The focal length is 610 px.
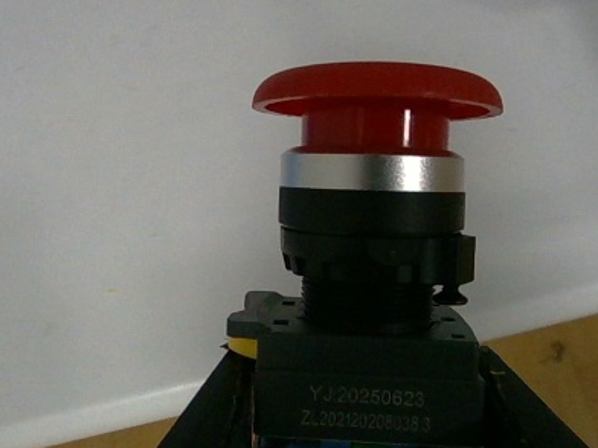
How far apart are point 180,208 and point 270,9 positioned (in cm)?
11.2

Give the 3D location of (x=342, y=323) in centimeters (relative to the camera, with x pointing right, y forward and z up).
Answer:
(0.6, 8.6, -1.4)

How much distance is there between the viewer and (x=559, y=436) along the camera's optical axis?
77 millimetres

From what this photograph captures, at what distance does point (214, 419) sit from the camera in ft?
0.26

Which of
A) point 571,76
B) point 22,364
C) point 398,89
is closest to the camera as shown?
point 398,89

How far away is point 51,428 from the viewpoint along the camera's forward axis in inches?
9.07

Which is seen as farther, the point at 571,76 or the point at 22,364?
the point at 571,76

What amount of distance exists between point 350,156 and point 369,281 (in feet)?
0.06

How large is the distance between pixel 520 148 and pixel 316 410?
0.700ft

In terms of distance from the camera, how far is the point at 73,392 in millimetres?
235

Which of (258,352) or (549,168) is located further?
(549,168)

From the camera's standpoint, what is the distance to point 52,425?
23.1 cm

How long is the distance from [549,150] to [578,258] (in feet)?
0.16

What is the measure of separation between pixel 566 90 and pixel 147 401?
0.22 meters

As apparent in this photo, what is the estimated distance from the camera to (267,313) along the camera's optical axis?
92mm

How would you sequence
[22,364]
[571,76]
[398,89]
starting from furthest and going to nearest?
1. [571,76]
2. [22,364]
3. [398,89]

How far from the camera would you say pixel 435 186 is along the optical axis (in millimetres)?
84

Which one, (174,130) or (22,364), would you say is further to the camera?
(174,130)

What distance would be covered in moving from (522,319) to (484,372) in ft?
0.53

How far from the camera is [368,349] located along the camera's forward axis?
0.08 metres

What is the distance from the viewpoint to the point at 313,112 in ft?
0.29

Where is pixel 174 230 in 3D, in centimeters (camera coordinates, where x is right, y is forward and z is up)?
(-5.2, 25.7, -0.3)

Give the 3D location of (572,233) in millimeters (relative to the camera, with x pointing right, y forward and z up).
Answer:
(112, 250, -4)
